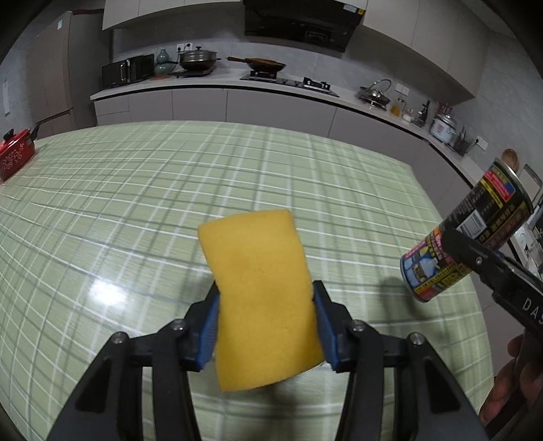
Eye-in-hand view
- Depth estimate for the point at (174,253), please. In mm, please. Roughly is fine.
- approximately 172 mm
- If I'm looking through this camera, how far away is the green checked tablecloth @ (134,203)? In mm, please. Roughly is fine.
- approximately 208 mm
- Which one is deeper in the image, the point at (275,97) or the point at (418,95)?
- the point at (418,95)
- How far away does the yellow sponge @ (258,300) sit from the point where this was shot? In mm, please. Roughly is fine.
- approximately 91 mm
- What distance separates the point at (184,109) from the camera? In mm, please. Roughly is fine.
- approximately 1332 mm
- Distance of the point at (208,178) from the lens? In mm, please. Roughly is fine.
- approximately 257 mm
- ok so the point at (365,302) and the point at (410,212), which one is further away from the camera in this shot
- the point at (410,212)
